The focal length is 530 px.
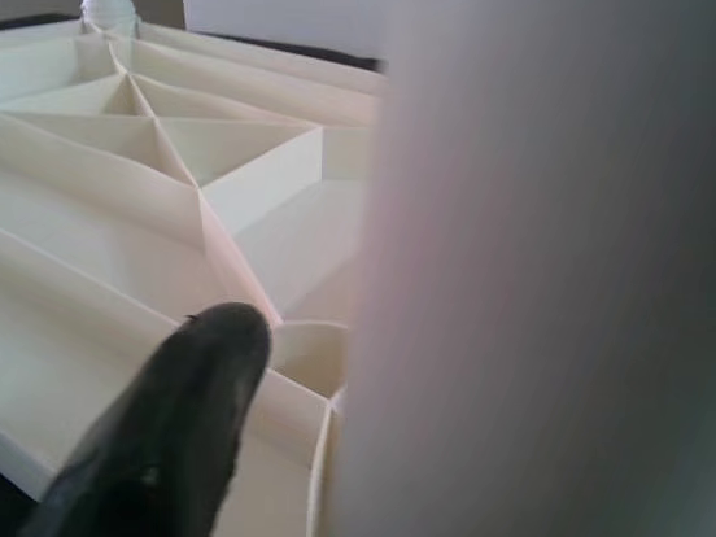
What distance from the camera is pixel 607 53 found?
6.6 centimetres

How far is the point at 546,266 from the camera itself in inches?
2.86

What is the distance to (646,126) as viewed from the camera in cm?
6.5

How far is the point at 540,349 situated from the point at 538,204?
2.0cm

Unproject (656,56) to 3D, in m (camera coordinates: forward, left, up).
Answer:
(0.063, -0.036, 0.025)

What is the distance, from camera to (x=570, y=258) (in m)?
0.07

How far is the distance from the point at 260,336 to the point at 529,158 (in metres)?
0.05

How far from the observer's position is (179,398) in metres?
0.07

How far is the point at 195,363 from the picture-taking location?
0.243 ft

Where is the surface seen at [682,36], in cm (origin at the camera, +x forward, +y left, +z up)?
(6.2, -3.8, 2.7)

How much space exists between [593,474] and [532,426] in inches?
0.41

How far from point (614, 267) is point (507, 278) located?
0.047 feet

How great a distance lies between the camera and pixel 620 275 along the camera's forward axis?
67mm

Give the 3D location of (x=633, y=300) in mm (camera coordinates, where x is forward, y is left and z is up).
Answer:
(67, -35, -4)

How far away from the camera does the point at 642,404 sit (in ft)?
0.23

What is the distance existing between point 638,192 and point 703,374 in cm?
2.5

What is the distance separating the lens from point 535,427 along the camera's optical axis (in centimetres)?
7.5
